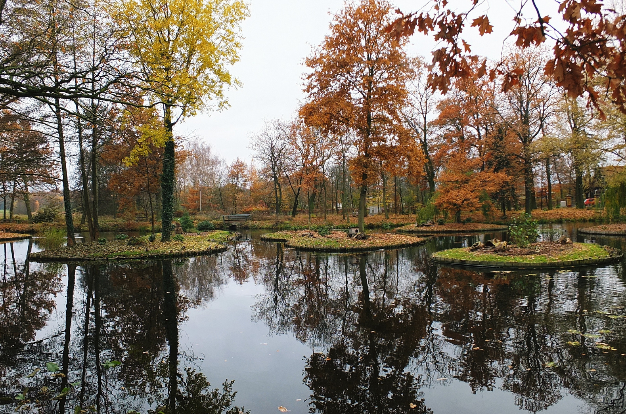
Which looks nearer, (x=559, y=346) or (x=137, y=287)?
(x=559, y=346)

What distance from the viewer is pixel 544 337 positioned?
4.51 m

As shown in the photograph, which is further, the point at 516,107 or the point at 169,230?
the point at 516,107

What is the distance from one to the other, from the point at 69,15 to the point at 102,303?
5.80 m

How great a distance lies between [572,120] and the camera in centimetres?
2642

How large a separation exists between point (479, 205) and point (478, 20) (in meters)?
24.8

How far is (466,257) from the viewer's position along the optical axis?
34.4 ft

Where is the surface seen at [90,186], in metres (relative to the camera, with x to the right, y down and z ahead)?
(-23.01, -2.13, 33.21)

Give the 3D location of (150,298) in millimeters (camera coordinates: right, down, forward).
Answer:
(-3612, 2034, 7135)

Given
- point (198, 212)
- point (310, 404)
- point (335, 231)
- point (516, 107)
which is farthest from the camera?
point (198, 212)

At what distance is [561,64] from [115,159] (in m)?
30.7

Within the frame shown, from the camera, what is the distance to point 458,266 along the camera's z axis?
1017cm

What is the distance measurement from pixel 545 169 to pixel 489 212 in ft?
51.1

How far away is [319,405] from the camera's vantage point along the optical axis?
10.6ft

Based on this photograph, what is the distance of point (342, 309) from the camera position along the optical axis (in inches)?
243

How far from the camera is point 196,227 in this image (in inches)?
1041

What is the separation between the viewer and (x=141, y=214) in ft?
112

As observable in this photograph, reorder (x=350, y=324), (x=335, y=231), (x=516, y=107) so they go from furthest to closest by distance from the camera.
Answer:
(x=516, y=107), (x=335, y=231), (x=350, y=324)

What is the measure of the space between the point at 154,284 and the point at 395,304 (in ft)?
20.3

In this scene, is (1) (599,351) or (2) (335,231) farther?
(2) (335,231)

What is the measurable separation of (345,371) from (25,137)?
24398mm

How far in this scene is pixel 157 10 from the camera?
564 inches

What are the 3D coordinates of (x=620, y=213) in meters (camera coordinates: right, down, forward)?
(19.74, 0.43, 20.84)
